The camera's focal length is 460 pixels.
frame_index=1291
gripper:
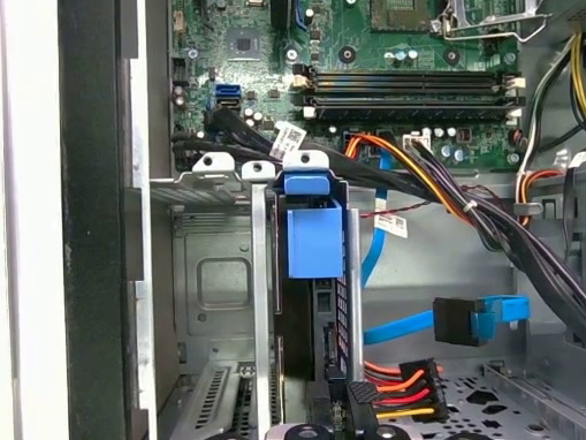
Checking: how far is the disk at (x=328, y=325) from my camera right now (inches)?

7.0

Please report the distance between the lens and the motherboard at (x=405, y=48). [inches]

12.7

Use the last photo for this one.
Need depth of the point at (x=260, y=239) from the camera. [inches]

6.9

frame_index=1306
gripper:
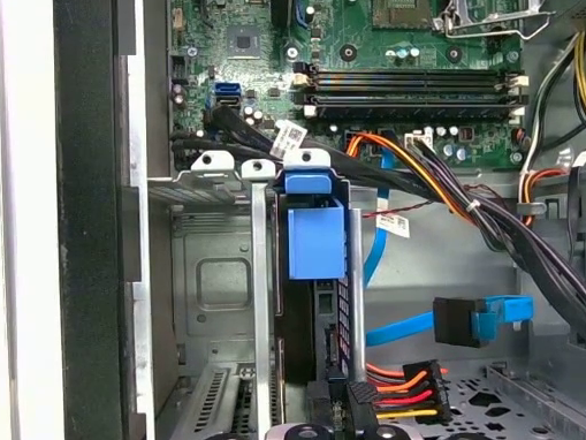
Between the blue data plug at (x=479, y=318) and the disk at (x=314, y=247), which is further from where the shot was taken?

blue data plug

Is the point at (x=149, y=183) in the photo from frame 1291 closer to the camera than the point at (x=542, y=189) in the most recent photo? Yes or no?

yes

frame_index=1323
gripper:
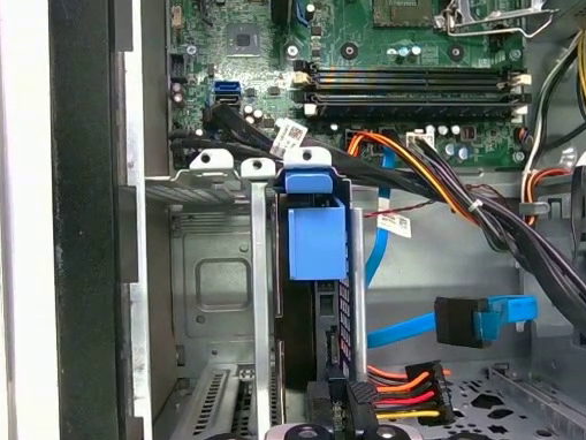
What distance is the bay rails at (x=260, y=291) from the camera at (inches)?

6.6

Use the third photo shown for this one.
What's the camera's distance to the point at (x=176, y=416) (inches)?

9.8

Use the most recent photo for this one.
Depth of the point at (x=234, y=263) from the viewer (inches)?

12.5

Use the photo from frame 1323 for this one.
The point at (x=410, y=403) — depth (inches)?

6.8

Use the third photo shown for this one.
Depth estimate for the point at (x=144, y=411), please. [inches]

6.0

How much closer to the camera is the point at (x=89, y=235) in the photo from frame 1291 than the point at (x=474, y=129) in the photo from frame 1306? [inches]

6.6

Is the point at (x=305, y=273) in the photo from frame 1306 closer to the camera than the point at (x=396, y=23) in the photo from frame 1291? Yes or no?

yes

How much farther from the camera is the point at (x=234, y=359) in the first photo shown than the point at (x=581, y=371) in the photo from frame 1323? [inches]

2.1

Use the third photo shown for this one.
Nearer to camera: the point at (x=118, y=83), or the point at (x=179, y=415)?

point at (x=118, y=83)

